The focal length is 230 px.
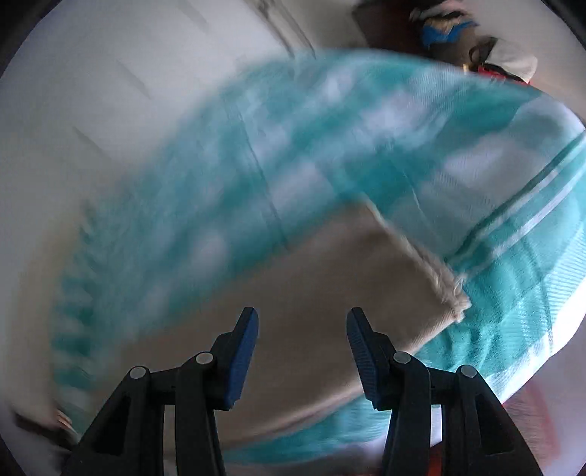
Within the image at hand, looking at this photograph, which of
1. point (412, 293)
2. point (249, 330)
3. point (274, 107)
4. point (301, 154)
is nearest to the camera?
point (249, 330)

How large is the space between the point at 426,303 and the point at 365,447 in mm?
117

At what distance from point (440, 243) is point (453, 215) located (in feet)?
0.08

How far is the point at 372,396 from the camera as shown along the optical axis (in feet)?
0.21

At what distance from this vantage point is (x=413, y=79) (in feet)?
0.81

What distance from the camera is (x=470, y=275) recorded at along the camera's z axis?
0.10 metres

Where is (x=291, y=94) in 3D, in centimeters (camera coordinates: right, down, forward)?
(-0.6, -30.9, 43.4)

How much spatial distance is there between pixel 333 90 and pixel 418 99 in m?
0.17

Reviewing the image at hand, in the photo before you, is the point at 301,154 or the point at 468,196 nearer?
the point at 468,196

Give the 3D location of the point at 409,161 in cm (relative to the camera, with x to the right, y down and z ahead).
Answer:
(11.1, -7.5, 19.6)

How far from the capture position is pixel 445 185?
0.502 ft

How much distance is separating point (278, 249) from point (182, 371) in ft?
0.58

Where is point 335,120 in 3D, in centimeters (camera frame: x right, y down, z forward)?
(6.0, -17.3, 30.7)

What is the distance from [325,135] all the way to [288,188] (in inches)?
3.84

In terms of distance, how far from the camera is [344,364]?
0.420 ft

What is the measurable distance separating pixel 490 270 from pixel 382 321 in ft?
0.24

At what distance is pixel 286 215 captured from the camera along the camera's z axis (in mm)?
261

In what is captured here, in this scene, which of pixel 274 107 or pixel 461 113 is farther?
pixel 274 107

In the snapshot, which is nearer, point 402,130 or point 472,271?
point 472,271

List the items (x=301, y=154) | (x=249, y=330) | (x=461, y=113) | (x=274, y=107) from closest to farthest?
(x=249, y=330)
(x=461, y=113)
(x=301, y=154)
(x=274, y=107)

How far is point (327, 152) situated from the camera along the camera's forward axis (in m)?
0.28

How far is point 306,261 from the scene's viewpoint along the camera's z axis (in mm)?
199

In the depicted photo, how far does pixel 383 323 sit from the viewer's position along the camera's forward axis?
0.12 metres
